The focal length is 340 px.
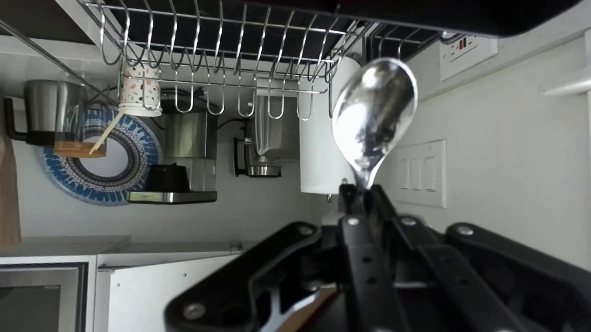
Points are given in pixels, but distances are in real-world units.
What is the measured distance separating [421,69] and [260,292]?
2.170 ft

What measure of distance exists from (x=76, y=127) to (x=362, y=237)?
3.335 feet

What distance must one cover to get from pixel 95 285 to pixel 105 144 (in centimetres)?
43.3

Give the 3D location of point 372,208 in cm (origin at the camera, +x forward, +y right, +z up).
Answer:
(14.4, 3.2, -1.8)

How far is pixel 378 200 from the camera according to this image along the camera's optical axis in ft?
0.477

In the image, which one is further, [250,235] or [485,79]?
[250,235]

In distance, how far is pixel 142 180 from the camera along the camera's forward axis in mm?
1371

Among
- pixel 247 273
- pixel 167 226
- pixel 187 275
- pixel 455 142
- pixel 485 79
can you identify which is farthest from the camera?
pixel 167 226

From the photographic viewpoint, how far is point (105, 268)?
1.019m

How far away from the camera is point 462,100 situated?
56.1 cm

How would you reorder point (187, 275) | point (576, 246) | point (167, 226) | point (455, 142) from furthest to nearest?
1. point (167, 226)
2. point (187, 275)
3. point (455, 142)
4. point (576, 246)

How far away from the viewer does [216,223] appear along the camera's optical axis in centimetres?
143.3

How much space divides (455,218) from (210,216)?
1.073m

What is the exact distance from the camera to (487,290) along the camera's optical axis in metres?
0.082

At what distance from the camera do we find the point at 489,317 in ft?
0.237

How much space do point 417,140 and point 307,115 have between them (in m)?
0.231

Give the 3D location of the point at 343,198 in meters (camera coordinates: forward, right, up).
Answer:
(0.155, 0.021, -0.014)

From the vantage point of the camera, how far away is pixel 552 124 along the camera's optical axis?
405mm

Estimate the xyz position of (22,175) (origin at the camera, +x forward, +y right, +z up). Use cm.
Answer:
(130.7, -106.2, -3.2)

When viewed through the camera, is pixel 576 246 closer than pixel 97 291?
Yes

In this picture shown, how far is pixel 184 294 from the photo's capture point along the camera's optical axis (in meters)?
0.089

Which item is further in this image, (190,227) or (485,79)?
(190,227)

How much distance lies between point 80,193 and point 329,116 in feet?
3.810
